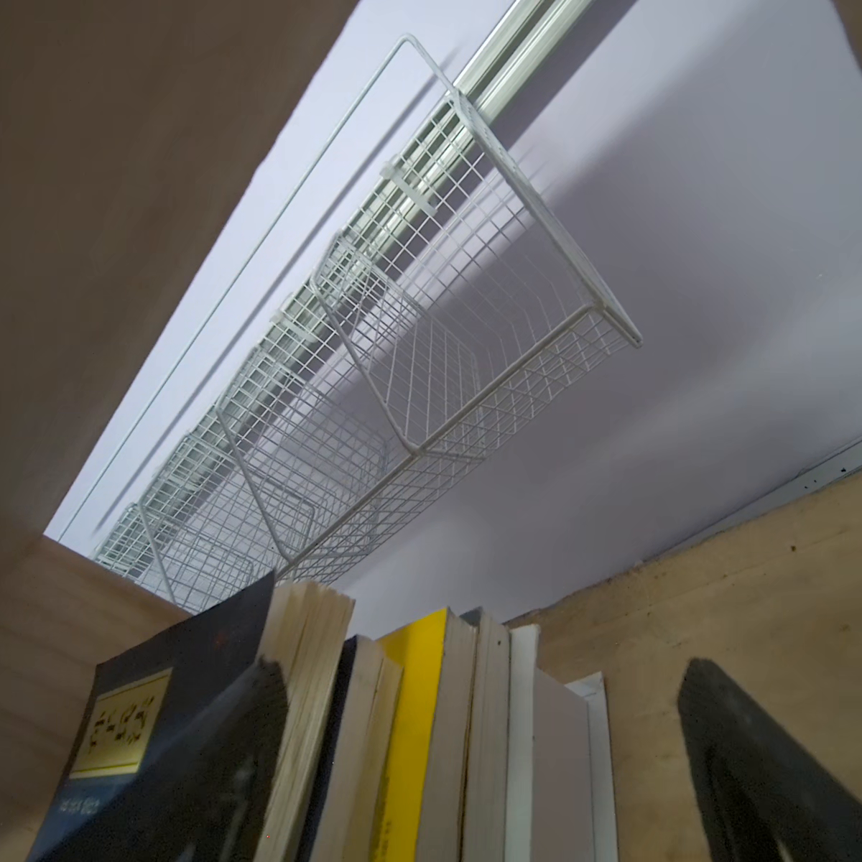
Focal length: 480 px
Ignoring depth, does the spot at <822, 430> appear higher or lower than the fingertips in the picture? Higher.
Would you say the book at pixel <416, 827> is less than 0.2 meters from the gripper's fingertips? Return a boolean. True
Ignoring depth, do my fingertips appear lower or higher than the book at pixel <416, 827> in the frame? Higher.
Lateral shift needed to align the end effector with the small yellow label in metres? 0.159 meters to the left.
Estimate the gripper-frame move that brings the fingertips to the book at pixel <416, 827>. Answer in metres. 0.022 meters to the left; 0.125 meters down; 0.036 meters forward.
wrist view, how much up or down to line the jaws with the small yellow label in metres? 0.128 meters down.
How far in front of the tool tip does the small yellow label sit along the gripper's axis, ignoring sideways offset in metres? 0.074 meters.
